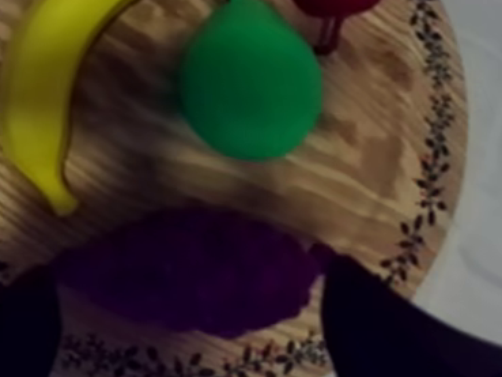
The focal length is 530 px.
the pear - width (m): 0.06
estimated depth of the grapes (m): 0.21
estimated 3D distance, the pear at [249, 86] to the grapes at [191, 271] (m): 0.08
